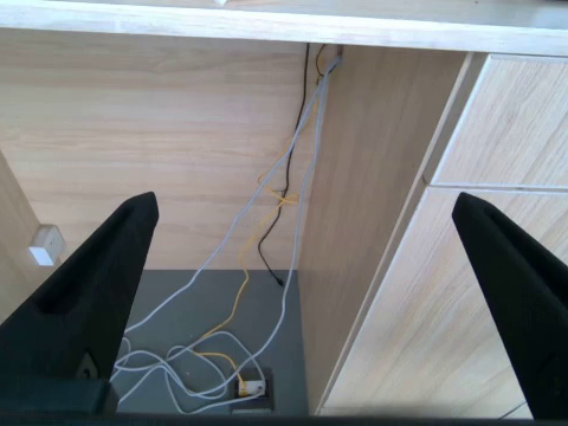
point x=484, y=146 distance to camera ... 36 cm
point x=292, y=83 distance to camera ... 81 cm
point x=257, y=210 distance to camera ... 106 cm
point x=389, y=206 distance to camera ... 47 cm
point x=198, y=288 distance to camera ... 117 cm
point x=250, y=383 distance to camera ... 101 cm
